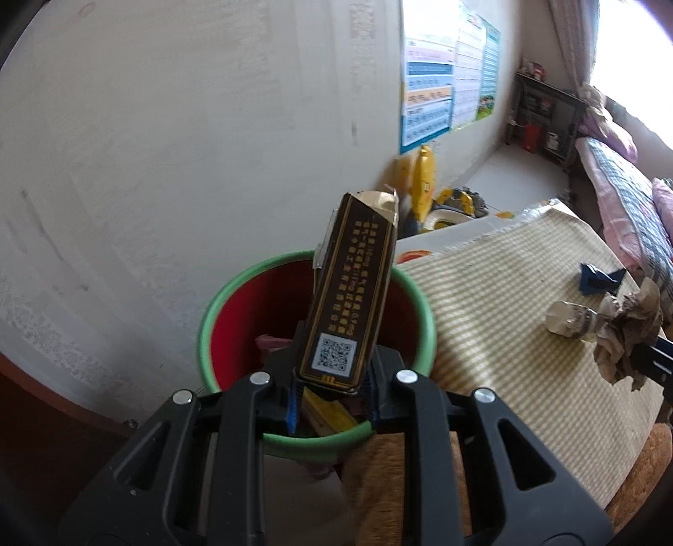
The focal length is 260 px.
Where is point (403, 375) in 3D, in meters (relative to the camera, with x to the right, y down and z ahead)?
(0.022, 0.036, 0.076)

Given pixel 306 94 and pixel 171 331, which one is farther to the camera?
pixel 171 331

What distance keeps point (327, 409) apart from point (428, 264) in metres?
0.24

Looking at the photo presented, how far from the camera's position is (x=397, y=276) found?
0.28 m

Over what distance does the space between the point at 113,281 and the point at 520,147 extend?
2833mm

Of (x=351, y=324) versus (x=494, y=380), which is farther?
(x=494, y=380)

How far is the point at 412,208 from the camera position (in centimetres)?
74.1

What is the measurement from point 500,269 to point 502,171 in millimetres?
1608

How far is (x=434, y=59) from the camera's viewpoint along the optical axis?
560 mm

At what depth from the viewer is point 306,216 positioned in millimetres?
553

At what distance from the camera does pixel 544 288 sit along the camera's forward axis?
29.1cm

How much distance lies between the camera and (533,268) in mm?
317

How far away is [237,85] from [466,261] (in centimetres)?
41.9

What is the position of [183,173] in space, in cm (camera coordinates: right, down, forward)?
(-21.6, -13.0, 30.7)

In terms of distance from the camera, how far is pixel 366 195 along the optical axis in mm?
101

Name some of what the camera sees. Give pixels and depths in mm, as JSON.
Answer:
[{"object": "dark carton", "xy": [349, 294], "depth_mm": 85}]

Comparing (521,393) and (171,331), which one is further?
(171,331)

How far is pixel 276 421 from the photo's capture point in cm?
6.4
